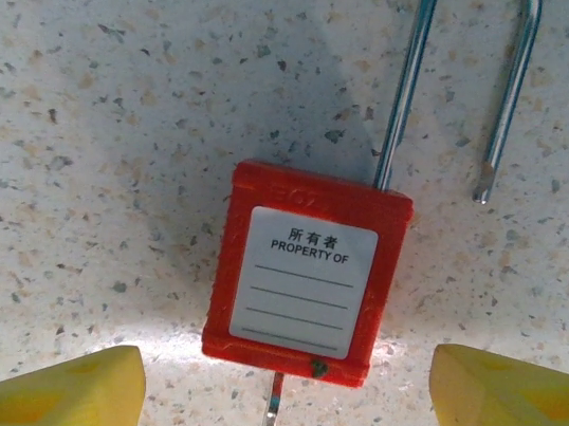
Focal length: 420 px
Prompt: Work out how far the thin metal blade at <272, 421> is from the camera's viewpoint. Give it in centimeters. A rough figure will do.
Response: ~12 cm

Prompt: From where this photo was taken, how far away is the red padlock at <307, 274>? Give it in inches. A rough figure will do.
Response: ~4 in

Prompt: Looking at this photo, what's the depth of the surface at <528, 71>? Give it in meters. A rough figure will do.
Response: ~0.10 m

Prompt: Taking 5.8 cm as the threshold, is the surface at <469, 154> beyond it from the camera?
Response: Yep

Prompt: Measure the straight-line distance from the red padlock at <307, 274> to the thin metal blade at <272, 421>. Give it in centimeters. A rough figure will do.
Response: ~5 cm

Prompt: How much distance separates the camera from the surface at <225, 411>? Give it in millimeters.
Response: ~120 mm

